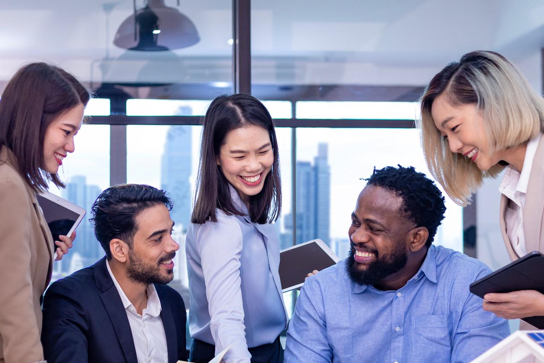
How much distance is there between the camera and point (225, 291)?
88.6 inches

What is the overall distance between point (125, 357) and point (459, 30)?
9.59 feet

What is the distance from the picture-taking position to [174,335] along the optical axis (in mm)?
2468

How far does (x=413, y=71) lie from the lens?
4.40 m

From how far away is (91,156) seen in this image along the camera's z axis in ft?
13.7

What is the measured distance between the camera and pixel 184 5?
4.28 m

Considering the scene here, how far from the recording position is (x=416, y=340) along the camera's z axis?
2.28 m

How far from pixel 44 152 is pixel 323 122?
2.19 meters

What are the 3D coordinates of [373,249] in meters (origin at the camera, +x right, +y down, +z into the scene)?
(0.31, 0.21, 2.35)

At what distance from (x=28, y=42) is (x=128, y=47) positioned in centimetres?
54

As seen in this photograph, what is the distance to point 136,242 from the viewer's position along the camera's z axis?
249 centimetres

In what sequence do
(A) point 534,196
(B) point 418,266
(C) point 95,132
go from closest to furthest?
(A) point 534,196
(B) point 418,266
(C) point 95,132

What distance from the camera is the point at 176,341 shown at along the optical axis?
247cm

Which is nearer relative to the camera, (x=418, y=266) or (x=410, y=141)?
(x=418, y=266)

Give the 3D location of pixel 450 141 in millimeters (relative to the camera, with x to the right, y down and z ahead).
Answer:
(513, -114, 2232)

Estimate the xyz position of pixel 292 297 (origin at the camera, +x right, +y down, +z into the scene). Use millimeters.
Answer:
(106, 604, 4041)

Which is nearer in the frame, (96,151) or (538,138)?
(538,138)

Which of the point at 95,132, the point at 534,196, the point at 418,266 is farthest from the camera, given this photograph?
the point at 95,132

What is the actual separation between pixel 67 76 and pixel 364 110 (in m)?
2.23

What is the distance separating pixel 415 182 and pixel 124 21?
7.85 feet

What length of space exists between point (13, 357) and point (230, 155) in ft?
2.97

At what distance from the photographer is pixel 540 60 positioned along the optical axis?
4235 millimetres

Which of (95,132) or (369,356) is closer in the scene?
(369,356)
